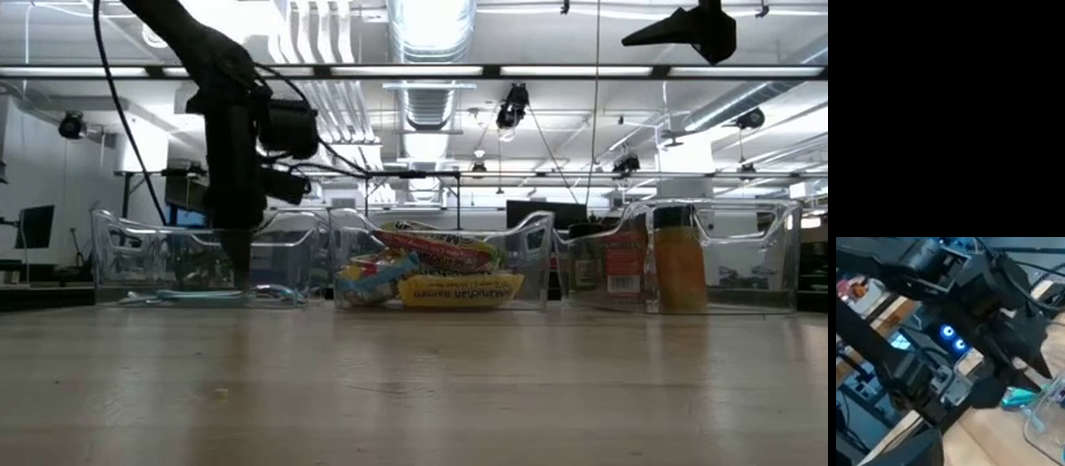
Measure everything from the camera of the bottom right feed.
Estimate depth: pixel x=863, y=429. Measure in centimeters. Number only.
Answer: 260.6
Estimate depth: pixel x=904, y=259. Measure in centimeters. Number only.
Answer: 51.0
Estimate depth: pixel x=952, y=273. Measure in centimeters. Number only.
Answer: 50.8
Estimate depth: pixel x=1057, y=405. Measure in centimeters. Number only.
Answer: 60.8
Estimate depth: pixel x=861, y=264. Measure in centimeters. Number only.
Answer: 54.1
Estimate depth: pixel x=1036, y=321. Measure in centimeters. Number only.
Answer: 51.9
